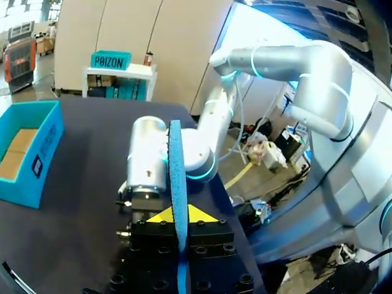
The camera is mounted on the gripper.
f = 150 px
[request] Point [192, 94] or point [205, 117], farther from camera?
[reply] point [192, 94]
[request] Would point [195, 47] be farther from the viewpoint than point [79, 152]? Write 1 for yes and 0 for no.
[reply] 1
[request] How far back from the lens is point [257, 207]?
[reply] 107.0 cm
[request] Depth-wise, which is further back, point [263, 153] or point [239, 234]?
[reply] point [263, 153]
[request] How far is point [79, 152] away from point [195, 47]?
[reply] 180.4 cm
